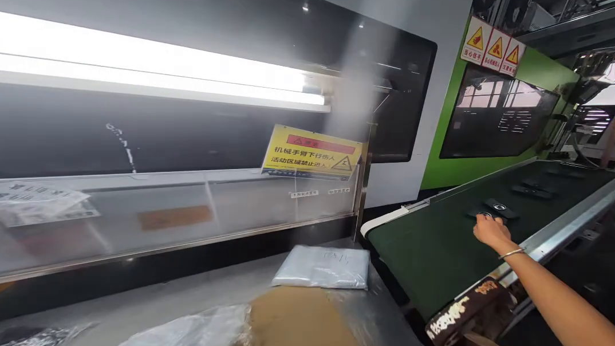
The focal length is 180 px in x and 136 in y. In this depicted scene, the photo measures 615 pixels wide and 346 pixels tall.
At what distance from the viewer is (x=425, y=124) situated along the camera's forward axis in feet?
2.095

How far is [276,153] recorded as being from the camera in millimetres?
623

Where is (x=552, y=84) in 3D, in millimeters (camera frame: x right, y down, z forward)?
(1444, -723, 614)

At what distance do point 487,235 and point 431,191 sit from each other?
58.4 centimetres

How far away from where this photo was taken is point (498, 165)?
777 millimetres

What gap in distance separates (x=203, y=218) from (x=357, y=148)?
0.560m

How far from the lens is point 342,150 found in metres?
0.641

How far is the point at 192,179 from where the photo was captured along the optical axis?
66.1cm

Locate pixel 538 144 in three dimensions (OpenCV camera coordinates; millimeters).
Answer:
(1723, -274, 864)

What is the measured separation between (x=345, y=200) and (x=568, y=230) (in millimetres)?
742

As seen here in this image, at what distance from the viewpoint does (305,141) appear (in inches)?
24.01

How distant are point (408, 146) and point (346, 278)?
688mm

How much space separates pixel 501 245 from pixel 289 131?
0.659m

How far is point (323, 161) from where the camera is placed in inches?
25.70

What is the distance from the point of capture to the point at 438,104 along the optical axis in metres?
0.597

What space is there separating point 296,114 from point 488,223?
859 millimetres

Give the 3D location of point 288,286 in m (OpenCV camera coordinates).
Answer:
(-0.048, 0.506, 0.728)

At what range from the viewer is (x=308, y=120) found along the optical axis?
820mm
